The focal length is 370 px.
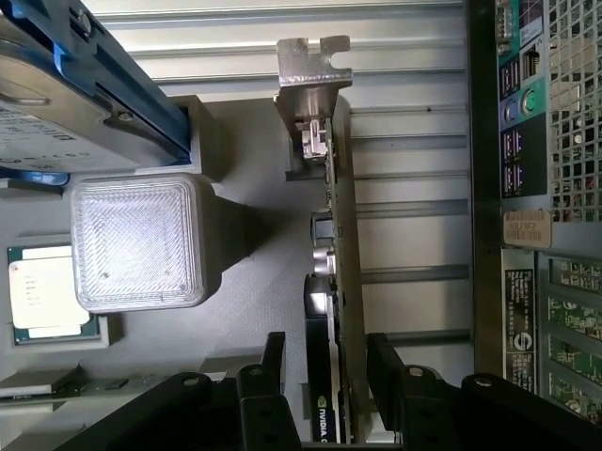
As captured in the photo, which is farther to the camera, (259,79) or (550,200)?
(259,79)

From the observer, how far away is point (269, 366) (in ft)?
0.383

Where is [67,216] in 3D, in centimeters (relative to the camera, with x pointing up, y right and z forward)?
(0.7, -13.5, 21.3)

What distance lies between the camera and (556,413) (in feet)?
0.291

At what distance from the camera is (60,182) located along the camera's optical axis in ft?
0.679

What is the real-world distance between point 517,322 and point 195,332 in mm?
182

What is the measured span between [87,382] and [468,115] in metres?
0.263

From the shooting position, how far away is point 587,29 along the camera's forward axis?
14.1 centimetres

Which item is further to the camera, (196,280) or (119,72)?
(119,72)

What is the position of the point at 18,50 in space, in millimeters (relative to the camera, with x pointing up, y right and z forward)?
(40, -62, 81)

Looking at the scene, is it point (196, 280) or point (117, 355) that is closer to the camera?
point (196, 280)

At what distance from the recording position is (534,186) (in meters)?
0.174

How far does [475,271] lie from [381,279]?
0.171 ft

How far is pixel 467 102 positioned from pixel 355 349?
15.3cm

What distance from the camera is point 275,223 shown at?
215 millimetres

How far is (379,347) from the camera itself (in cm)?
13.6

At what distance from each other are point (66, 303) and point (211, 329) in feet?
0.259

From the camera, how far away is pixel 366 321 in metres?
0.223

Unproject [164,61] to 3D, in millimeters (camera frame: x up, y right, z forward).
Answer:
(100, -82, 220)

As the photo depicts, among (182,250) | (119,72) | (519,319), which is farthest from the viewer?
(519,319)

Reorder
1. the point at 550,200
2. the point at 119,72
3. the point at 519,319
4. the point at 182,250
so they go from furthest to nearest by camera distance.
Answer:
the point at 519,319 > the point at 550,200 > the point at 119,72 > the point at 182,250

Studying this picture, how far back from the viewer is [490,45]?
198 mm

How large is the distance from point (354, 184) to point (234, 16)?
12.3cm
